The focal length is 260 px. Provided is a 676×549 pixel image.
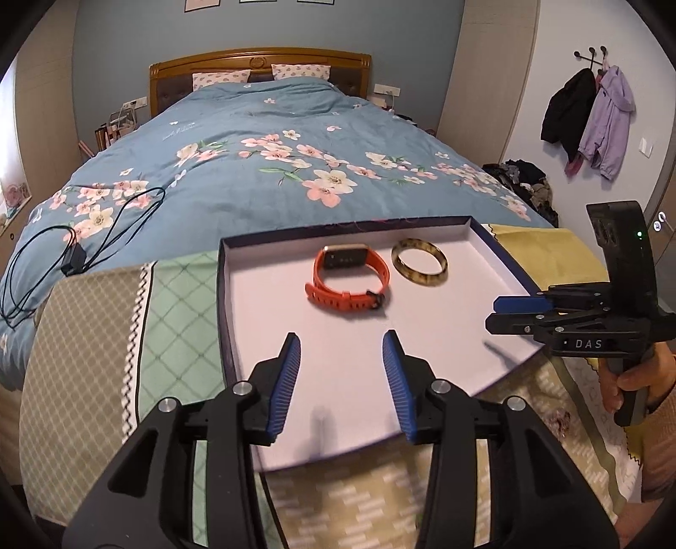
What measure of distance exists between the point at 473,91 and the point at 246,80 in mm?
1894

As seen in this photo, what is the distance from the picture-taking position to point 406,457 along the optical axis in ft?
0.44

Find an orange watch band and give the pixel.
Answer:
[349,277]

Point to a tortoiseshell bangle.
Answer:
(419, 267)

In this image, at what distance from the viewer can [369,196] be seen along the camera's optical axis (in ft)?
1.66

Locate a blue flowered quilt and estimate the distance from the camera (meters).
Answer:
(275, 169), 0.485 meters

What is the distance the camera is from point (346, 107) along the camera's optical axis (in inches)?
55.78

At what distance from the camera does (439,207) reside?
0.54 metres

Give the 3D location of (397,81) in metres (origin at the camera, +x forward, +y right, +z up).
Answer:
(1.865, 0.513, 1.734)

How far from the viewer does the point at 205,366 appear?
159 millimetres

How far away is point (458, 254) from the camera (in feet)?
0.96

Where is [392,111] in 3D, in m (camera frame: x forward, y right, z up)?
(2.025, 0.469, 1.473)

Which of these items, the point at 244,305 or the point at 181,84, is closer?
the point at 244,305

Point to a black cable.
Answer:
[72,254]

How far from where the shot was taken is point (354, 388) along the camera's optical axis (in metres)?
0.17

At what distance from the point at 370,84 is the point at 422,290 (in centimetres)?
233.0

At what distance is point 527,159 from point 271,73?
2.00 metres

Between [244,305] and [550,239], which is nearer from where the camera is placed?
[244,305]

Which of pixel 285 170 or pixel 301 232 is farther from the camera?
pixel 285 170

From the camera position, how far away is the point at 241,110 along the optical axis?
0.96 meters

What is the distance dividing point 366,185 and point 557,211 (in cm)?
157.2
